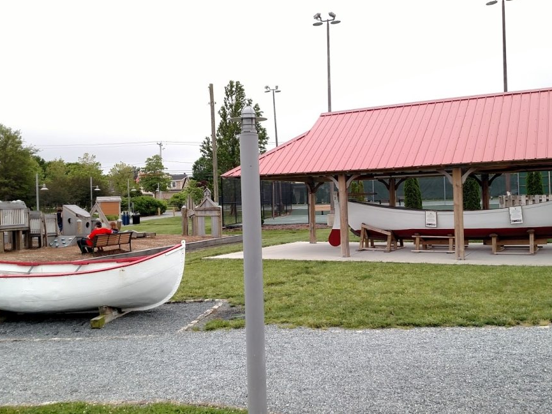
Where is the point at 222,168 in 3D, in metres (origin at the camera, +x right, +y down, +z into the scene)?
(-3.20, -2.29, 32.70)

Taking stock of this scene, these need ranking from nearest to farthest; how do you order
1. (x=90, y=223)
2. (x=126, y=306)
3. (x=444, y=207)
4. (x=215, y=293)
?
1. (x=126, y=306)
2. (x=215, y=293)
3. (x=90, y=223)
4. (x=444, y=207)

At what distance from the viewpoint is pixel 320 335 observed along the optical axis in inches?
275

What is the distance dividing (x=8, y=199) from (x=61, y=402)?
57330 millimetres

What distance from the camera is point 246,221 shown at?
3504mm

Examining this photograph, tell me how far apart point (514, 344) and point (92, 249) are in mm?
13698

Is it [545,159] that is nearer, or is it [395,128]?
[545,159]

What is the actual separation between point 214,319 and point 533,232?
33.5 ft

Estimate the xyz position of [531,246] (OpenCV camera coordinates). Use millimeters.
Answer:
(6823, 1055, 14588)

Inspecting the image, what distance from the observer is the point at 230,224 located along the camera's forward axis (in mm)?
29690

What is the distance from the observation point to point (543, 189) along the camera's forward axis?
29.1 meters

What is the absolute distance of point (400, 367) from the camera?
18.0 feet

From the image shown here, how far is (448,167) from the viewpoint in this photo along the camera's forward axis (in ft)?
45.3

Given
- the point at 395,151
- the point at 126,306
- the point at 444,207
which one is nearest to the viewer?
the point at 126,306

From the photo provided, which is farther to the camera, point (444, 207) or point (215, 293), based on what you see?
point (444, 207)

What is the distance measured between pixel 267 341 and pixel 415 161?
8.59m

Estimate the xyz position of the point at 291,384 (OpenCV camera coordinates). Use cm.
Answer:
(14, 166, 511)

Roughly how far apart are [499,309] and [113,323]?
586 cm

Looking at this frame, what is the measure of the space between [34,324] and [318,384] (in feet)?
19.0

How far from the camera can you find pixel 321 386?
16.4ft

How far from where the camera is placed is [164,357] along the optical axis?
6277 millimetres

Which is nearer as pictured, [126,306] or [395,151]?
[126,306]

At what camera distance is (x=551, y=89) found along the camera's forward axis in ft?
49.6
